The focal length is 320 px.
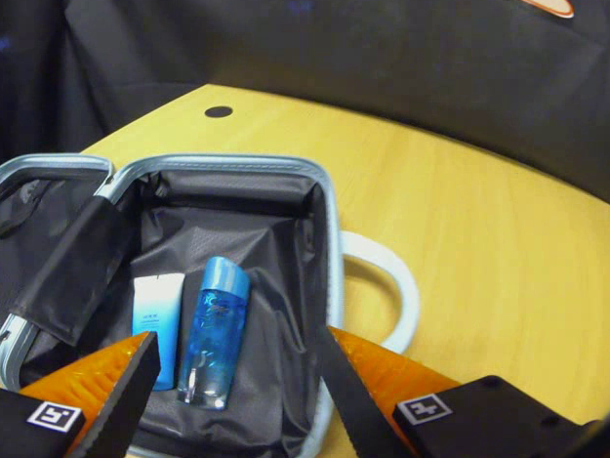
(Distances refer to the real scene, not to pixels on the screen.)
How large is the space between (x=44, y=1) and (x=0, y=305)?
749 millimetres

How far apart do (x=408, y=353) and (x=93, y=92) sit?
3.097 feet

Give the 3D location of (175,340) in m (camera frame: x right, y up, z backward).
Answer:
(-0.107, -0.113, -0.239)

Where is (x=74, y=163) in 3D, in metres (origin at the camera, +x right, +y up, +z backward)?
(-0.285, 0.091, -0.304)

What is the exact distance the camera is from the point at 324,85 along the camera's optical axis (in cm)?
54.9

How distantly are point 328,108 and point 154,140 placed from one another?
0.344 metres

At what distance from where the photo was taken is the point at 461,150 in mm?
516

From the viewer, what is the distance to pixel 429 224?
1.247 feet

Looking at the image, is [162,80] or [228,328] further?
[162,80]

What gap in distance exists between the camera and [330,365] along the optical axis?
0.440 ft

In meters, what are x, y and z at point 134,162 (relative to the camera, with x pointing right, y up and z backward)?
(-0.183, 0.081, -0.294)

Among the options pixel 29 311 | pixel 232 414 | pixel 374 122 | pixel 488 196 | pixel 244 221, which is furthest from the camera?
pixel 374 122

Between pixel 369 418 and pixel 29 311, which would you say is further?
pixel 29 311

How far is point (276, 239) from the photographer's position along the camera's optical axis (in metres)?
0.327

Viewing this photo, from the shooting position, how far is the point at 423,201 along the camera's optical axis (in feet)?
1.341

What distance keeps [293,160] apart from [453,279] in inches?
9.20

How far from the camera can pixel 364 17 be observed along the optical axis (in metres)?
0.411

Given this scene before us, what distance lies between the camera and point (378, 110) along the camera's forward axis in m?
0.555

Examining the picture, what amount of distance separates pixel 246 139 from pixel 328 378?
444 mm

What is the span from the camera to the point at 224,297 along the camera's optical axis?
0.840 feet

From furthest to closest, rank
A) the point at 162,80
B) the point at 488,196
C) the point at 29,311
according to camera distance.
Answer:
1. the point at 162,80
2. the point at 488,196
3. the point at 29,311

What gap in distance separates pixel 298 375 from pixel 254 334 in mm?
58

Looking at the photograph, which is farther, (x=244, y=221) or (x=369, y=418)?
(x=244, y=221)
